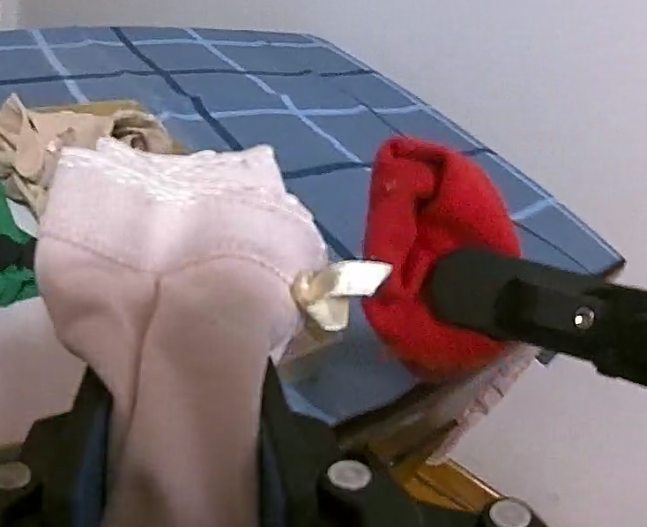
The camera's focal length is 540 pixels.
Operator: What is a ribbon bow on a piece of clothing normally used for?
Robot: It is normally used as decoration.
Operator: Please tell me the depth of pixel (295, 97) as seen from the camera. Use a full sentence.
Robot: Pixel (295, 97) is at a depth of 0.563m.
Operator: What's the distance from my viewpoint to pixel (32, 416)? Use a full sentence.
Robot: Pixel (32, 416) lies at roughly 0.196m from the camera.
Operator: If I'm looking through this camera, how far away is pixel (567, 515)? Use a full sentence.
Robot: Looking through the camera, pixel (567, 515) is about 0.983m away.
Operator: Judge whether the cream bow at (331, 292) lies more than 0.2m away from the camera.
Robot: No
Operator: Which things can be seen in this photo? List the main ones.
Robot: Pink garment with a bow, red fabric, checked cloth, beige and green fabric, black gripper parts
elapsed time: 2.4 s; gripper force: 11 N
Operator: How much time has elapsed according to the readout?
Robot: 2.4 s
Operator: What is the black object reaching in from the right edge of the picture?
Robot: It is a black mechanical arm or gripper part with a metal screw.
